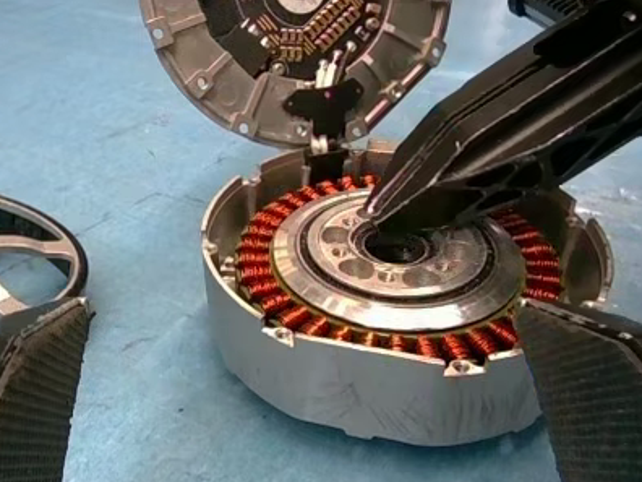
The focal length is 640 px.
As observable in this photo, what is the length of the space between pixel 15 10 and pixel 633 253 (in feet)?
1.38

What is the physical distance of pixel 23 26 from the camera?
400 mm

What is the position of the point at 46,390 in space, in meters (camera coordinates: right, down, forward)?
(-0.037, 0.020, 0.081)

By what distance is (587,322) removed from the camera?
87 millimetres

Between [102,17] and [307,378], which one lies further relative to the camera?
[102,17]

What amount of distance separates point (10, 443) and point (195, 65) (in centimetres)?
12.9

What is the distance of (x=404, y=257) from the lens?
0.15 metres

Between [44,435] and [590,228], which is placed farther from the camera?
[590,228]

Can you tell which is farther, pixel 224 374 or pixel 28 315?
pixel 224 374

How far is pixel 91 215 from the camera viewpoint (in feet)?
0.70

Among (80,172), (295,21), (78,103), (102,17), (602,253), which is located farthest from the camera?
(102,17)

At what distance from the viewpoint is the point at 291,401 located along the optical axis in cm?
13.1

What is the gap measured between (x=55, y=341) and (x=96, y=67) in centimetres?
28.7

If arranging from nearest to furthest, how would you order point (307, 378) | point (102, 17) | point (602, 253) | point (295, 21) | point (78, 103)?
point (307, 378) < point (602, 253) < point (295, 21) < point (78, 103) < point (102, 17)

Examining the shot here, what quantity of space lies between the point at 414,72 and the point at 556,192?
5.7 centimetres

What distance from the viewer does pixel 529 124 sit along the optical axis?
0.14 meters

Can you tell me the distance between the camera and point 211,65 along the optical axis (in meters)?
0.18

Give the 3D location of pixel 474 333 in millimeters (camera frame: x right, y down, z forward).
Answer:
(31, 19, 134)

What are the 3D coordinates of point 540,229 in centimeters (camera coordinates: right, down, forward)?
(5.6, -0.3, 17.0)

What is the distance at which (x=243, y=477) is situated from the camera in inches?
5.17

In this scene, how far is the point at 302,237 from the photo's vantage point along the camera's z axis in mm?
160
